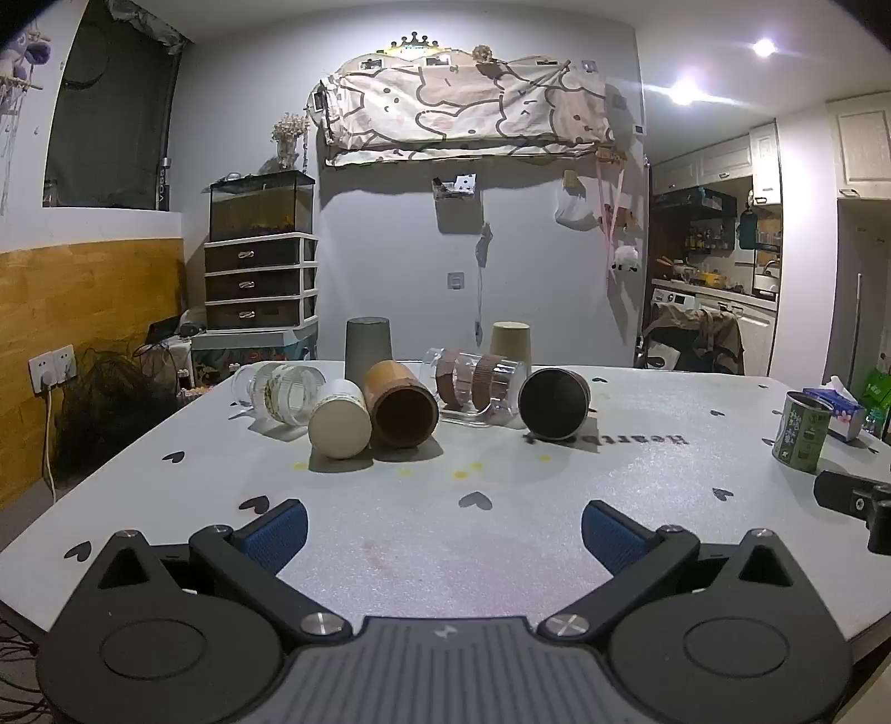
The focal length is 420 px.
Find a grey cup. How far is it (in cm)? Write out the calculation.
Position in the image: (369, 345)
Endpoints: (345, 353), (391, 353)
Span in pixels = 391 − 345 = 46 px
Actual span ≈ 6.4 cm
Depth = focal length × actual span / span in pixels = 420 × 6.4 / 46 = 58.4 cm
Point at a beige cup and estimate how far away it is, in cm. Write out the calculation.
Position in the image: (512, 338)
Endpoints: (490, 346), (530, 346)
Span in pixels = 530 − 490 = 40 px
Actual span ≈ 5.9 cm
Depth = focal length × actual span / span in pixels = 420 × 5.9 / 40 = 62.0 cm
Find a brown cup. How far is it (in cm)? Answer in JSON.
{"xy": [404, 408], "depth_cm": 45.8}
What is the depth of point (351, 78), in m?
1.044
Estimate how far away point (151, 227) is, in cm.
104.9
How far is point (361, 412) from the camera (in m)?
0.401
